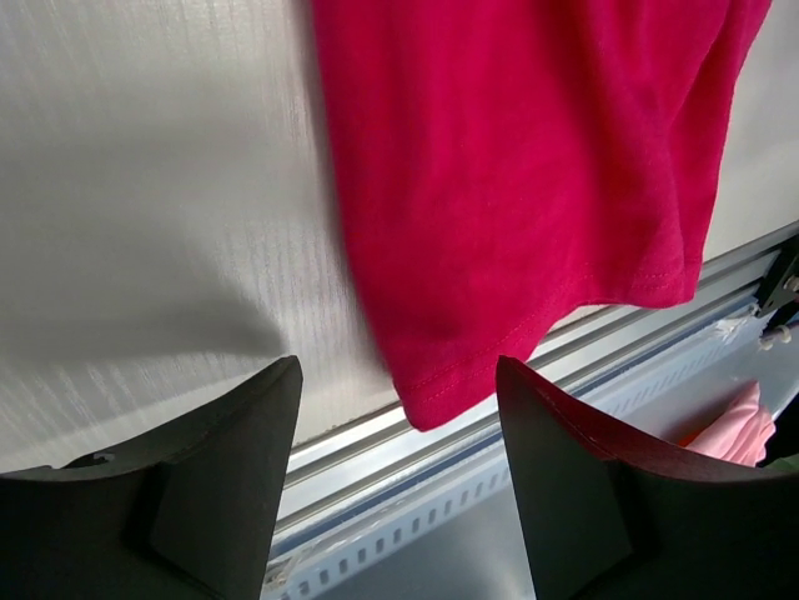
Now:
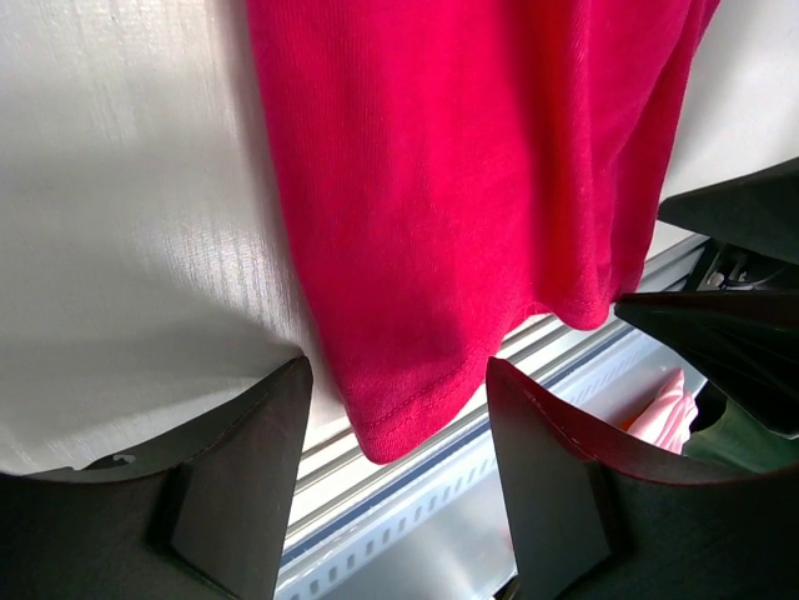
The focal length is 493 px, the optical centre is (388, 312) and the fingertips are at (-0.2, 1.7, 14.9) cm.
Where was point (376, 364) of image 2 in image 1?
[416, 330]
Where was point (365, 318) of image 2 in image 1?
[410, 289]
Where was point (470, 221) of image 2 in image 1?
[510, 201]
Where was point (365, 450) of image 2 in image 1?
[407, 414]
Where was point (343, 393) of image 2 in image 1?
[387, 358]
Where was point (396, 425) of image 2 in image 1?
[436, 391]
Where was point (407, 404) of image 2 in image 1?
[447, 371]
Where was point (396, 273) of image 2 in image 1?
[437, 246]
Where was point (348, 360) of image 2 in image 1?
[390, 328]
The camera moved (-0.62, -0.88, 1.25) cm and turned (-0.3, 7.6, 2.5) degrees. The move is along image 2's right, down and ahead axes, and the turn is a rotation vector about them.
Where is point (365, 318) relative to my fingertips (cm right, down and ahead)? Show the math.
In image 1: (410, 289)
Lens distortion: small
With the camera's turn undone = (410, 289) rotated by (0.3, -7.6, -2.5) degrees = (343, 287)
Disparity in y = 287 - 318 = -31 px
Pixels from centre = 287 - 312 = -25 px
Depth = (focal length · move down - pixels from centre · move ahead) / disparity = (493 · (-0.88) - (-25) · 1.25) / (-31) = (-433.84 - (-31.25)) / (-31) = -402.59 / (-31) = 13.0 cm
Right of the camera = (x - centre x) · depth / focal length = (365 - 388) · 13.0 / 493 = -0.6 cm
Down from the camera = (y - centre y) · depth / focal length = (318 - 312) · 13.0 / 493 = 0.2 cm
From the fingertips = (right, down, depth) - fingertips = (-0.6, 0.2, 13.0) - (-0.2, 1.7, 14.9) = (-0.4, -1.5, -1.9) cm
If I closed now, would that point be between the fingertips? no
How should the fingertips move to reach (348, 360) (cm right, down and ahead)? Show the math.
In image 1: (390, 328)
Lens distortion: small
With the camera's turn undone = (390, 328) rotated by (0.3, -7.6, -2.5) degrees = (325, 327)
Disparity in y = 327 - 360 = -33 px
Pixels from centre = 327 - 312 = 15 px
Depth = (focal length · move down - pixels from centre · move ahead) / disparity = (493 · (-0.88) - 15 · 1.25) / (-33) = (-433.84 - 18.75) / (-33) = -452.59 / (-33) = 13.7 cm
Right of the camera = (x - centre x) · depth / focal length = (348 - 388) · 13.7 / 493 = -1.1 cm
Down from the camera = (y - centre y) · depth / focal length = (360 - 312) · 13.7 / 493 = 1.3 cm
From the fingertips = (right, down, depth) - fingertips = (-1.1, 1.3, 13.7) - (-0.2, 1.7, 14.9) = (-0.9, -0.4, -1.2) cm
If I closed now, would that point be between the fingertips? maybe
